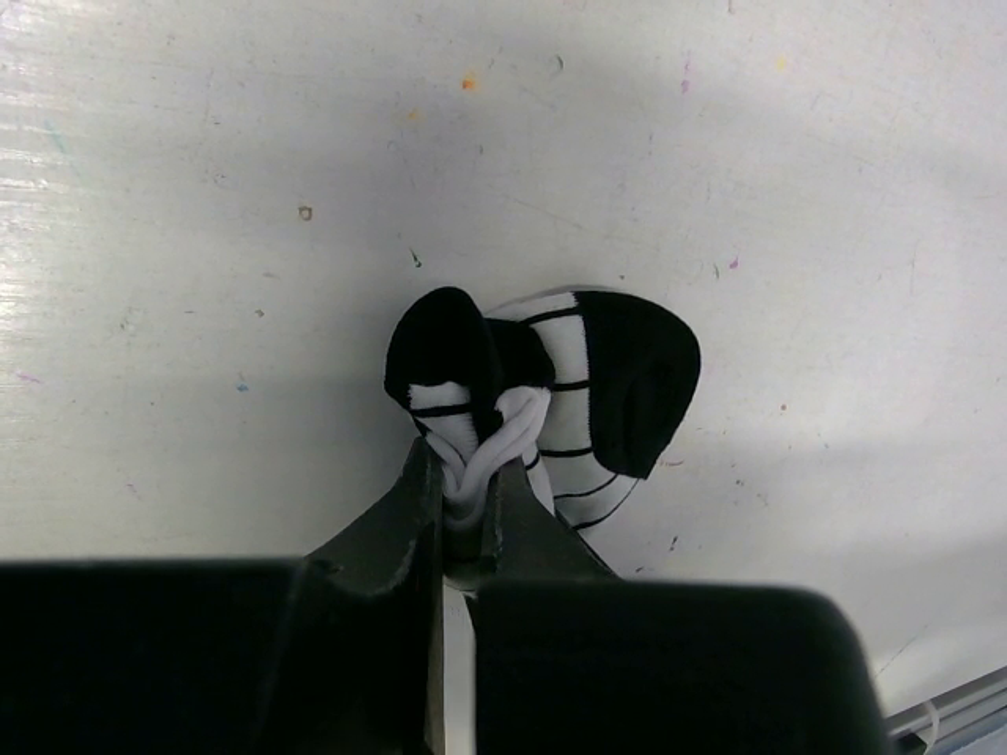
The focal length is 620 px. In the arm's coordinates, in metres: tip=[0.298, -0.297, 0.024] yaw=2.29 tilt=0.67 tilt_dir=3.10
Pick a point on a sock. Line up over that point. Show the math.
Sock: at (623, 354)
Where the gripper would land: (451, 428)
Error right in the picture ≈ 0.038 m
Error up in the picture ≈ 0.021 m
Picture right, in the arm's axes = (cos(yaw), sin(yaw)) = (cos(2.29), sin(2.29)) = (-0.659, 0.752)
Picture up, in the arm's axes = (-sin(yaw), cos(yaw)) = (-0.752, -0.659)
Move = error right × picture right + error up × picture up = 0.038 × (-0.659, 0.752) + 0.021 × (-0.752, -0.659) = (-0.041, 0.015) m
Goal = tip + move = (0.298, -0.297) + (-0.041, 0.015) = (0.257, -0.282) m
Length of the move = √((-0.041)² + 0.015²) = 0.044 m
Lined up to begin with (within 0.02 m)? 0.044 ≥ 0.02, so no
